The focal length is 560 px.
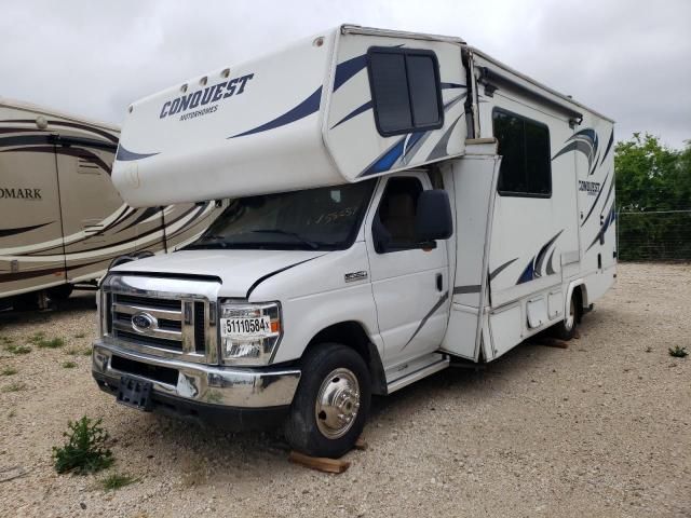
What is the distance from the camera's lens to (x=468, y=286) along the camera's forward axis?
5062mm

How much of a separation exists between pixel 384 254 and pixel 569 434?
2089 mm

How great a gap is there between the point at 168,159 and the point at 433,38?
2517 millimetres

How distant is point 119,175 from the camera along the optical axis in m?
5.47

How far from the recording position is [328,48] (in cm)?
392

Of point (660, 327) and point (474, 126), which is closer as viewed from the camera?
point (474, 126)

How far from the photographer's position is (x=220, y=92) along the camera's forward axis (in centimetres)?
467

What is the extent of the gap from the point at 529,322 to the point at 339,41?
370 cm

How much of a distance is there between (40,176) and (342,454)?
737cm

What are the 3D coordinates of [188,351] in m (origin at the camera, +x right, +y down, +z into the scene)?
(-1.03, 0.61, 3.67)

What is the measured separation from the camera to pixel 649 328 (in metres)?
8.21

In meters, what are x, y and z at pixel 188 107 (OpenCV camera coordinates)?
(-1.38, -1.33, 4.90)

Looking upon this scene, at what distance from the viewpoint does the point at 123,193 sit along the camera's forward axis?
5.54 metres

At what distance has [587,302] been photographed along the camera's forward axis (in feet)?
25.7

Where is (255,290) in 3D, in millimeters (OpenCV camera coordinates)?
(-567, 200, 3506)

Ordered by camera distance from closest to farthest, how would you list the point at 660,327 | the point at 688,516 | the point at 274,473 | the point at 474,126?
the point at 688,516, the point at 274,473, the point at 474,126, the point at 660,327

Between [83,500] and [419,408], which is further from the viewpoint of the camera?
[419,408]

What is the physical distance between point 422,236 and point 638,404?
8.78 feet

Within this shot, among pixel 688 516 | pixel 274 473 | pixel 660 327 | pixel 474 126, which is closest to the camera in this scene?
pixel 688 516

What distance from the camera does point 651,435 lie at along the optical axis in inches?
175

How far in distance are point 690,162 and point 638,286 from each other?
9067mm

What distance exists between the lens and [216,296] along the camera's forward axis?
139 inches
